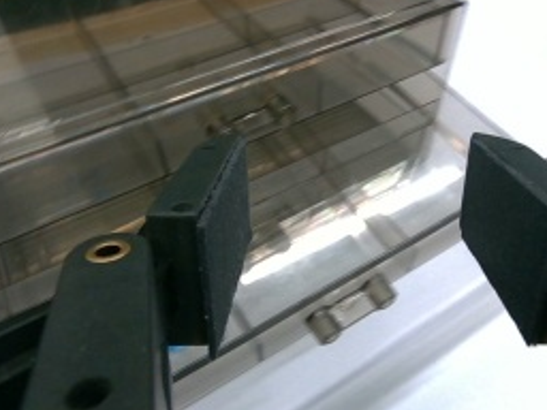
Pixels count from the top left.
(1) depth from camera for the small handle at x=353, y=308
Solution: 17.1 cm
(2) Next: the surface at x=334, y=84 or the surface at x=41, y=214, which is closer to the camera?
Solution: the surface at x=41, y=214
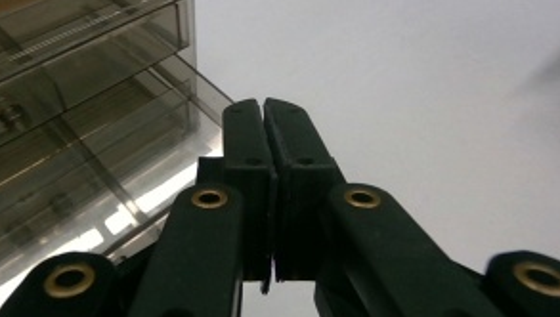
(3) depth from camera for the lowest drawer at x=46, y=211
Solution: 22.8 cm
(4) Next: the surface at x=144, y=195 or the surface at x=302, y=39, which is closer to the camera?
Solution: the surface at x=144, y=195
